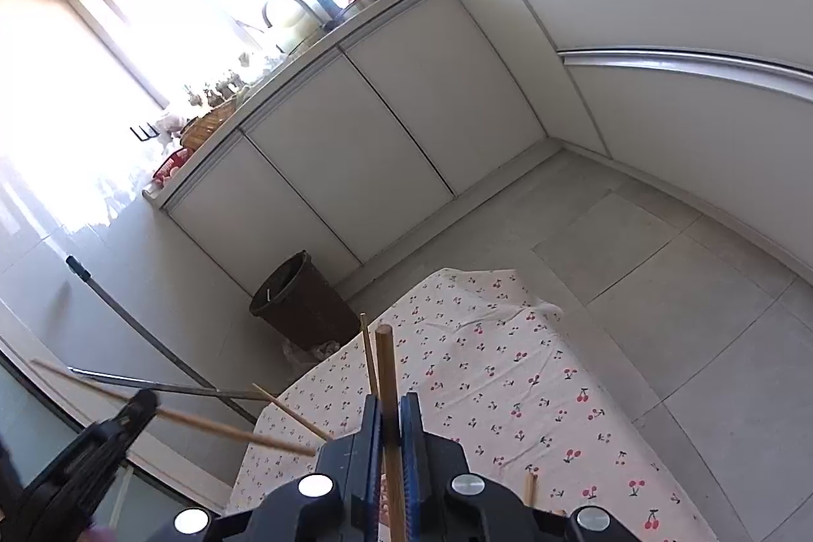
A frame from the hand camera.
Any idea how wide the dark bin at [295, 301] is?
Roughly 21.5 centimeters.
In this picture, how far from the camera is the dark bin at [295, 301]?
Roughly 114.5 centimeters.
